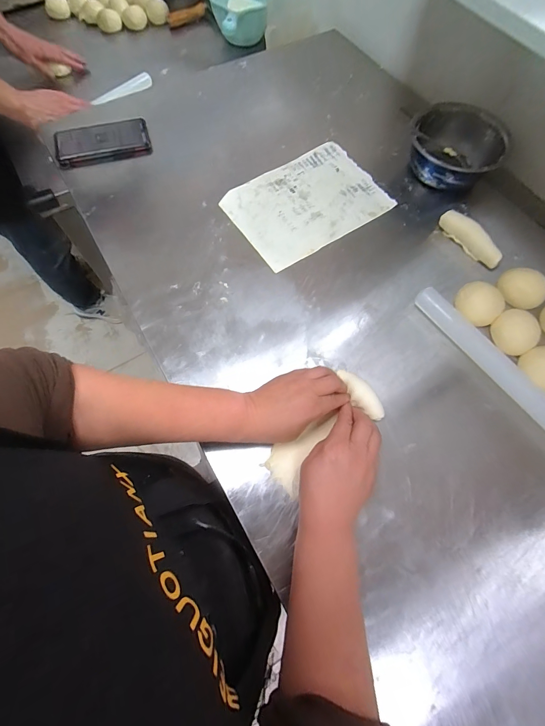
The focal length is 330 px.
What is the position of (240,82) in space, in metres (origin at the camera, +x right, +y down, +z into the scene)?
(-0.065, -0.576, 0.681)

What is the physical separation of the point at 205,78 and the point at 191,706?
0.932 meters

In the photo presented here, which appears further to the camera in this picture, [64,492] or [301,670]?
[301,670]

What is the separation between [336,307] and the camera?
1.596 ft

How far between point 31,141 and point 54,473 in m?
0.979

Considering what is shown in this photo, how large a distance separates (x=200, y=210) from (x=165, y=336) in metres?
0.246

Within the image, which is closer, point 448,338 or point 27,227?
point 448,338

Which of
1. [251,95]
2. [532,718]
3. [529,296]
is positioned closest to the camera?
[532,718]

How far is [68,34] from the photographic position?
0.936 m

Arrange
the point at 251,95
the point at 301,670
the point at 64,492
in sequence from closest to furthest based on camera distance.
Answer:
the point at 64,492, the point at 301,670, the point at 251,95

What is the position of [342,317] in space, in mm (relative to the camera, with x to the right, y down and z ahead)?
(102, -65, 478)

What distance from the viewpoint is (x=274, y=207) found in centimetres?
55.6

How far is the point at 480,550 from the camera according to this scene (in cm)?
37.0

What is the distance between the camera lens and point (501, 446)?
42.5cm

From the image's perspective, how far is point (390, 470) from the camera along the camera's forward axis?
40.3cm

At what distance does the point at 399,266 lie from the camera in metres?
0.524

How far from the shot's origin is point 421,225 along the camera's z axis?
55.7 centimetres

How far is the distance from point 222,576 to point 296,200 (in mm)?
544

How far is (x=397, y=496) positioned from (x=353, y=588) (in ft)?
0.399

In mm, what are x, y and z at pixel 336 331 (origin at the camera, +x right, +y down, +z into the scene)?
(90, -44, 469)

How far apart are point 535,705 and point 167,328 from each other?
57.9 cm

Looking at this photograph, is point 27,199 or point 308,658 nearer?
point 308,658

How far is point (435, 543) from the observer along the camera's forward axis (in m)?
0.376
